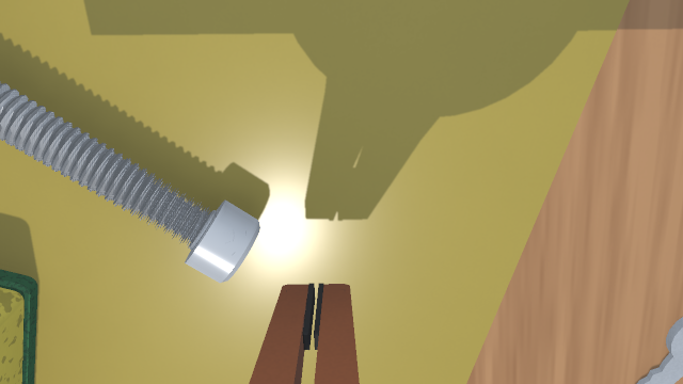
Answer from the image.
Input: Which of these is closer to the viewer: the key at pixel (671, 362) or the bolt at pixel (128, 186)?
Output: Closer: the bolt
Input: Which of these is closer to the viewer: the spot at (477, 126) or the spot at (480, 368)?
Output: Closer: the spot at (477, 126)
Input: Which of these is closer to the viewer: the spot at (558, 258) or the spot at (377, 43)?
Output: Closer: the spot at (377, 43)
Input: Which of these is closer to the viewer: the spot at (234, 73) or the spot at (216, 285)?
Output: Closer: the spot at (234, 73)
